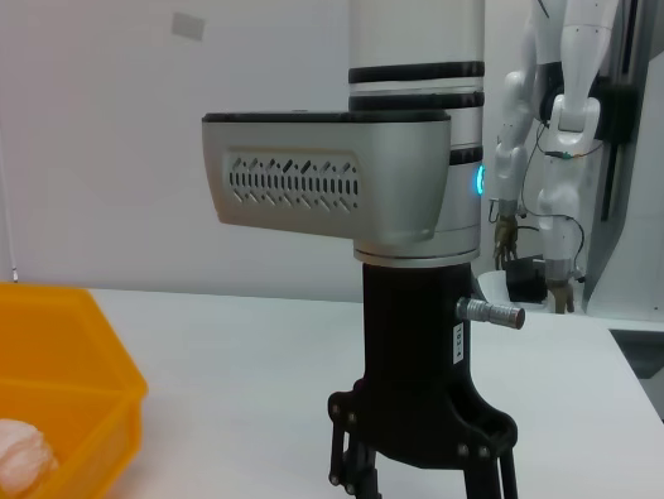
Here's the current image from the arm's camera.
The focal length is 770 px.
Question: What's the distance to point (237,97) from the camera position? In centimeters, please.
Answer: Approximately 73 cm

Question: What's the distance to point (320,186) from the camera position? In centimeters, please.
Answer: Approximately 30 cm

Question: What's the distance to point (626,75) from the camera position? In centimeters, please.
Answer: Approximately 188 cm

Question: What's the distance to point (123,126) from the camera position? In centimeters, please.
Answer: Approximately 75 cm

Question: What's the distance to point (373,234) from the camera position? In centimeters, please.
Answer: Approximately 29 cm

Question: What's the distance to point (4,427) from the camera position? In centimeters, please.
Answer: Approximately 42 cm

